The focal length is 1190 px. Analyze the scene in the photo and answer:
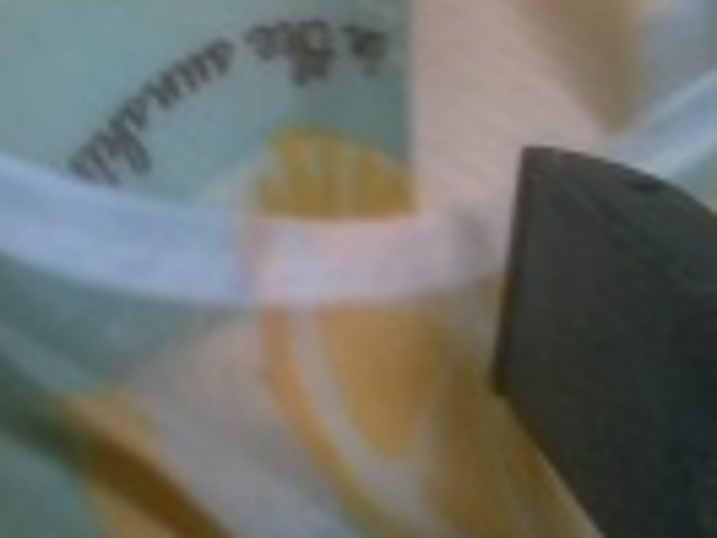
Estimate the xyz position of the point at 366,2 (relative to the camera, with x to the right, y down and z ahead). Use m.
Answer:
(0.001, -0.027, 0.123)

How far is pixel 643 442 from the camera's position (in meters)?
0.090

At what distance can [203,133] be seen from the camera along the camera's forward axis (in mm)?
115

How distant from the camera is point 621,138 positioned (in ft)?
0.412

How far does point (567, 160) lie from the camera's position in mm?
101

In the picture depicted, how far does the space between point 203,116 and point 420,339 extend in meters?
0.029

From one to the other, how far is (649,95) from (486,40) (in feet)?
0.055

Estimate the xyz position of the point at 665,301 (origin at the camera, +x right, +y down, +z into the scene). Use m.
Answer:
(0.019, 0.002, 0.087)

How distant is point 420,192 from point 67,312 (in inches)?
1.48

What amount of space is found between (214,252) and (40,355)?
0.019m

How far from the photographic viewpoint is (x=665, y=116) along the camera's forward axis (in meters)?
0.126

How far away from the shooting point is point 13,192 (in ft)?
0.348

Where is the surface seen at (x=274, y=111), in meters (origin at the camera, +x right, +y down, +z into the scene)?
(-0.008, -0.015, 0.118)

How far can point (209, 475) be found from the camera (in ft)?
0.343

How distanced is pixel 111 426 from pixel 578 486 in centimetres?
3.8

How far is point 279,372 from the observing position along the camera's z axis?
0.357ft

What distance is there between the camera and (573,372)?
97 millimetres
